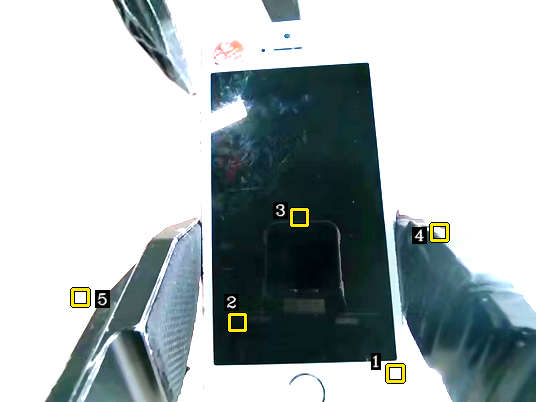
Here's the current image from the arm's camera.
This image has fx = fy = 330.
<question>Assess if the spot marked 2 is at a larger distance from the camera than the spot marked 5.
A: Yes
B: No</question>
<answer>B: No</answer>
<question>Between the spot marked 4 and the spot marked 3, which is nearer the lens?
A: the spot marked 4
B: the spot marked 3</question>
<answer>A: the spot marked 4</answer>
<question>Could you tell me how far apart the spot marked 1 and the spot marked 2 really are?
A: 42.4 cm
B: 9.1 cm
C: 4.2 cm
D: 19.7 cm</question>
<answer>C: 4.2 cm</answer>
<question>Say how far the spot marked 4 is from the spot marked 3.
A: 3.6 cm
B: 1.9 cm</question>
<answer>A: 3.6 cm</answer>
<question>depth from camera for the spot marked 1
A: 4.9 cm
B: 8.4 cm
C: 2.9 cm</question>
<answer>B: 8.4 cm</answer>
